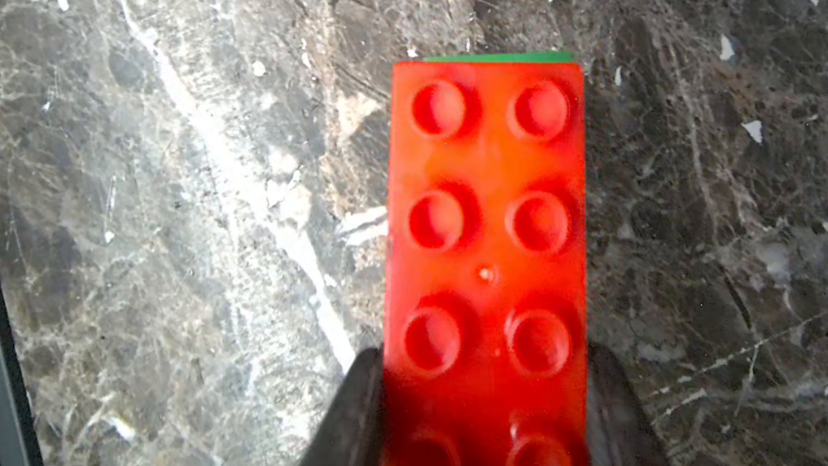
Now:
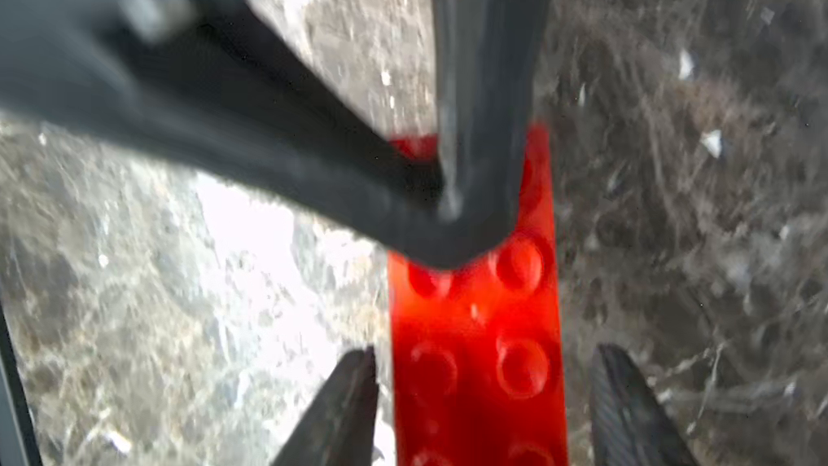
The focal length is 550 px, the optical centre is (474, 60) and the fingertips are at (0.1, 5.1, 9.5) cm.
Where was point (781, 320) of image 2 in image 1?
[822, 318]
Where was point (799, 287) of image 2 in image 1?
out of view
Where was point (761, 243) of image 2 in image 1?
[803, 236]
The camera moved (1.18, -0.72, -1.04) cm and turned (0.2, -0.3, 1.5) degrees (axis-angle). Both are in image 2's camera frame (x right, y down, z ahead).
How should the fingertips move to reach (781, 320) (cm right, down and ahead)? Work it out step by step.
In image 1: (822, 318)
Lens distortion: small
Corrected for the turn = (822, 318) rotated by (-0.2, 0.3, -1.5) degrees = (833, 312)
Shift in x = 833 - 781 = 52 px
Pixels from centre = 833 - 474 = 359 px
Depth = (focal length × move right - pixels from centre × move ahead) / shift = (550 × 1.18 - 359 × (-1.04)) / 52 = (649 - (-373.36)) / 52 = 1022.36 / 52 = 19.7 cm
Right of the camera ≈ 11.0 cm
Down from the camera ≈ 8.6 cm
Offset = (right, down, depth) - fingertips = (11.0, 8.6, 19.7) - (0.1, 5.1, 9.5) = (10.9, 3.5, 10.2) cm
Between the fingers? no
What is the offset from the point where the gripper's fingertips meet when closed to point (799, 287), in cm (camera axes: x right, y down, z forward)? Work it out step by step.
In image 1: out of view, so can't triangulate
Estimated depth ≈ 19.6 cm
Right of the camera ≈ 11.6 cm
Down from the camera ≈ 7.5 cm
Offset = (right, down, depth) - fingertips = (11.6, 7.5, 19.6) - (0.1, 5.1, 9.5) = (11.5, 2.4, 10.1) cm
Between the fingers? no
